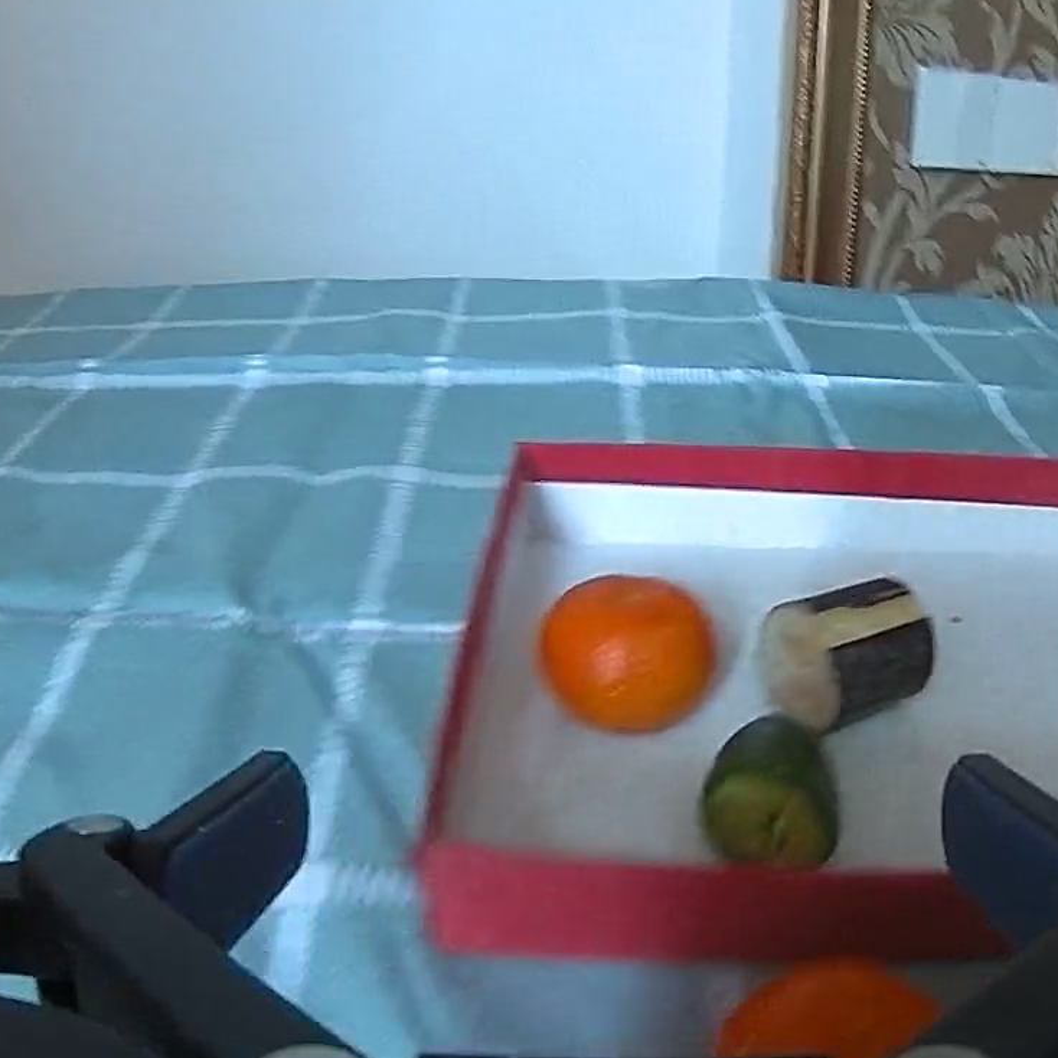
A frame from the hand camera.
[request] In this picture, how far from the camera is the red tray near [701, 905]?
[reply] 0.192 meters.
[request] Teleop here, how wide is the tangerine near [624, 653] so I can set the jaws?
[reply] 0.045 meters.
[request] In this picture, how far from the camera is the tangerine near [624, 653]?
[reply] 0.260 meters.
